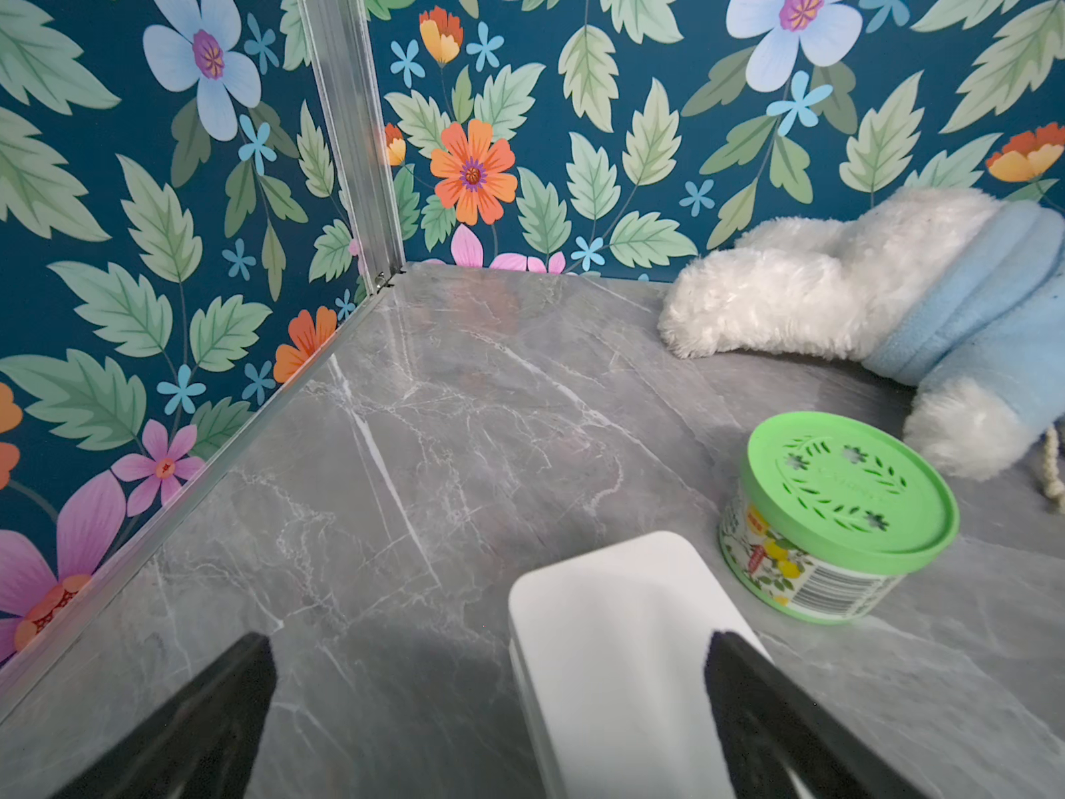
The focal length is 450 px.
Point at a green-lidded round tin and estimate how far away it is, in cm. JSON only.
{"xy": [841, 517], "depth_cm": 16.3}
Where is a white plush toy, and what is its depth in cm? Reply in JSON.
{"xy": [992, 303], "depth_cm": 21.4}
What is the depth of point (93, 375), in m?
0.27
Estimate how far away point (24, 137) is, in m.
0.22
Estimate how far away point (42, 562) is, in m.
0.25
